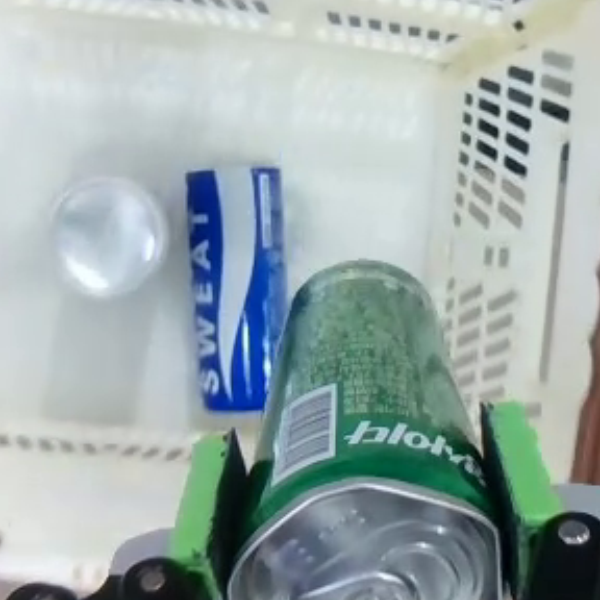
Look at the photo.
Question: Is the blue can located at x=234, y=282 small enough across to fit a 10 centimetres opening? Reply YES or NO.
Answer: YES

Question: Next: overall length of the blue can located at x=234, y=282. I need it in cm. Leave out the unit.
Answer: 13

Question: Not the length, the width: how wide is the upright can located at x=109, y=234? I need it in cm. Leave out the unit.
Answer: 6

